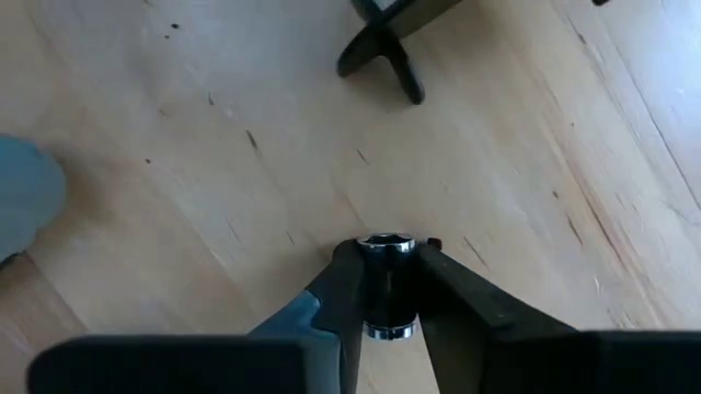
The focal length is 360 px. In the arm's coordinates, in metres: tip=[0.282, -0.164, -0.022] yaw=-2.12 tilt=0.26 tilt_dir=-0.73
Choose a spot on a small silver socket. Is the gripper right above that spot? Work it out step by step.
Small silver socket: pixel (383, 284)
Going straight down, the gripper lands at: (391, 257)
Gap right in the image ~ -0.005 m
Gap up in the image ~ -0.002 m
Image right, in the arm's axes = (cos(yaw), sin(yaw)) = (cos(-2.12), sin(-2.12)) = (-0.522, -0.853)
Image up, in the arm's axes = (-sin(yaw), cos(yaw)) = (0.853, -0.522)
Move = gap right * image right + gap up * image up = -0.005 * (-0.522, -0.853) + (-0.002) * (0.853, -0.522) = (0.001, 0.005) m
Goal = tip + move = (0.282, -0.164) + (0.001, 0.005) = (0.283, -0.159) m
Length of the move = sqrt(0.001**2 + 0.005**2) = 0.005 m
Lined up (within 0.02 m)? 0.005 < 0.02, so yes
